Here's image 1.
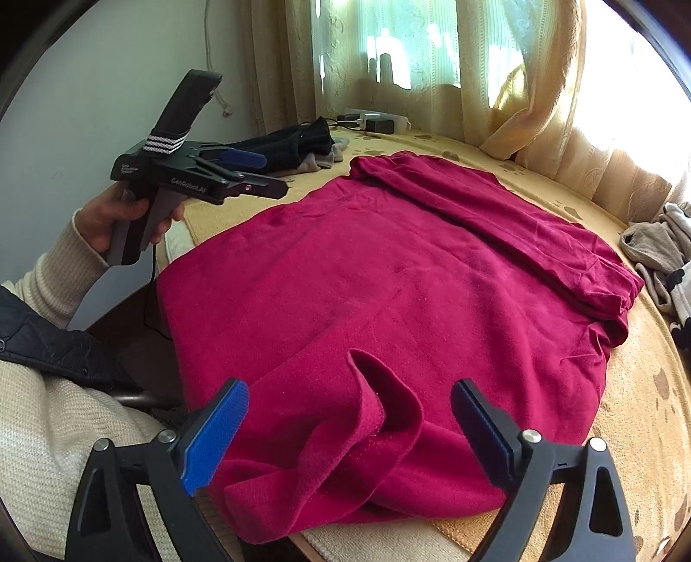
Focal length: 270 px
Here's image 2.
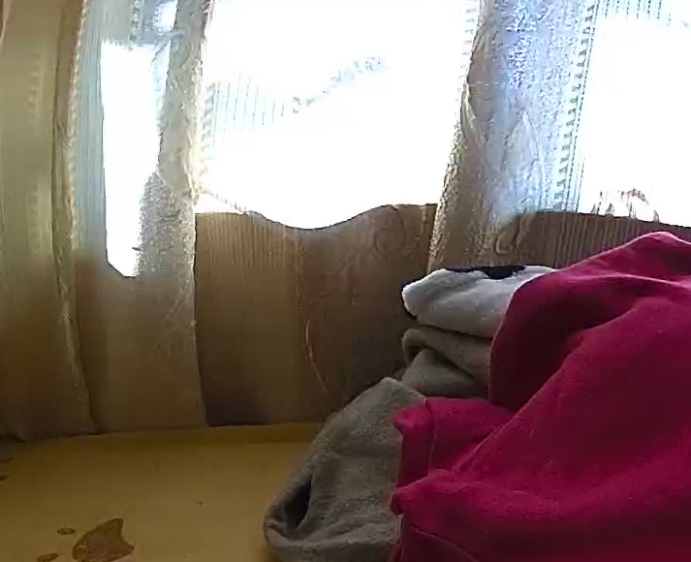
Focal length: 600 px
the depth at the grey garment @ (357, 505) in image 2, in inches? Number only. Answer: 10.7
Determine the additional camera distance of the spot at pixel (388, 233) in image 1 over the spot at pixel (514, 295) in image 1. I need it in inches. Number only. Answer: 2.6
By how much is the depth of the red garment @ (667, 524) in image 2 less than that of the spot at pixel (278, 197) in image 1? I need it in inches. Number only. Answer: 2.9
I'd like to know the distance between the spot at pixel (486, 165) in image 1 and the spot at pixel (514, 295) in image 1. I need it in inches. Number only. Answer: 15.5
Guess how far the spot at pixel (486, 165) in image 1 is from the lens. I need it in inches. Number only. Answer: 17.1
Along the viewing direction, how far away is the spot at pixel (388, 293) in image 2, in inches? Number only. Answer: 16.0
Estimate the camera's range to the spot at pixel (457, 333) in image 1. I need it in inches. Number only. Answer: 6.8
